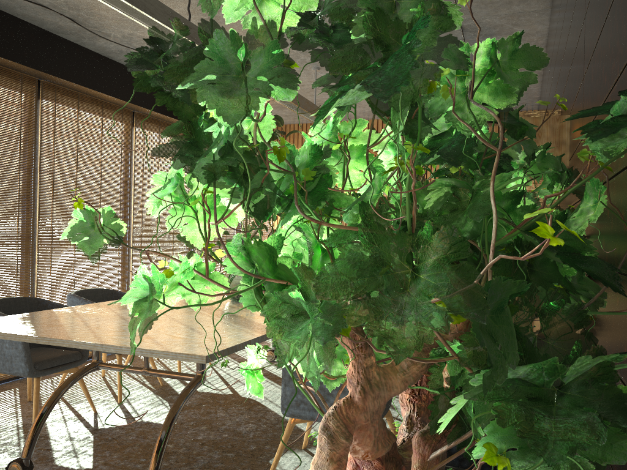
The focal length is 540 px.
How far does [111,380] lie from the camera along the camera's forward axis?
18.0ft

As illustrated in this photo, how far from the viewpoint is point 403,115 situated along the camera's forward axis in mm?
472

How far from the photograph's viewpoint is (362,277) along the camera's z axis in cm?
38

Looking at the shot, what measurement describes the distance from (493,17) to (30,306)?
4.76m

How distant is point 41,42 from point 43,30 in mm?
132

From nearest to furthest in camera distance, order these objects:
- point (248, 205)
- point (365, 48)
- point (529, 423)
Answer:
point (529, 423)
point (365, 48)
point (248, 205)

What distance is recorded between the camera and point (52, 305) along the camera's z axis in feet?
15.2

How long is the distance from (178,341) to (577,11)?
7.99ft

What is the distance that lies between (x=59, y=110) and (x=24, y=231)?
4.50 feet

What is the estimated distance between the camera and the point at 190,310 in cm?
406

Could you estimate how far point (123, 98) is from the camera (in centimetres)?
645

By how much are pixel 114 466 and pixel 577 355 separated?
3664 mm

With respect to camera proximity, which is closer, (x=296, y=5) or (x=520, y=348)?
(x=520, y=348)

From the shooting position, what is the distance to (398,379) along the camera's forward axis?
64 centimetres

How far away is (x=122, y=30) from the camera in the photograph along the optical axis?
535cm

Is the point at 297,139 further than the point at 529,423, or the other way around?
the point at 297,139

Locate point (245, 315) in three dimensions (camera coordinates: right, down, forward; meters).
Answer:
(-0.48, 0.57, 3.88)

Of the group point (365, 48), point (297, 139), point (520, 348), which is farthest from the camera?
point (297, 139)

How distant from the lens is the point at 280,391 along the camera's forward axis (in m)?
5.23

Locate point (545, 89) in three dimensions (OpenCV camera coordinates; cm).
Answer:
(233, -147, 546)

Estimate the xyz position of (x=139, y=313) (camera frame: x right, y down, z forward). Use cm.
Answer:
(-20, 9, 62)

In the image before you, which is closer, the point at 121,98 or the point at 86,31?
the point at 86,31

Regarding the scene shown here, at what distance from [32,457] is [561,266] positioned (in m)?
3.93
